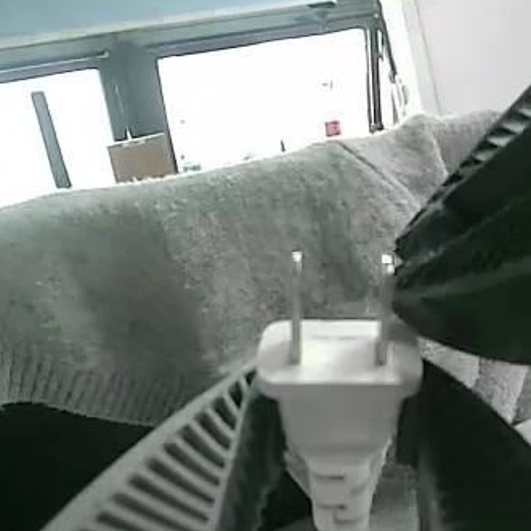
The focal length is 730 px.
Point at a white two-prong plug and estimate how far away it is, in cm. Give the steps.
Location: (340, 377)
Opposite edges: (262, 391), (404, 398)
Size in the image = √((404 - 262)² + (398 - 391)²) = 142 px
Physical size ≈ 2.2 cm
Depth = focal length × physical size / size in the image = 730 × 2.2 / 142 = 11.3 cm
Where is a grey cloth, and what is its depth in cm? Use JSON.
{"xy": [98, 302], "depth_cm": 38.4}
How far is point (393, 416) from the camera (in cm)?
11.4
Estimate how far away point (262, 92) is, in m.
2.090
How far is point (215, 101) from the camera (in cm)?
204.2
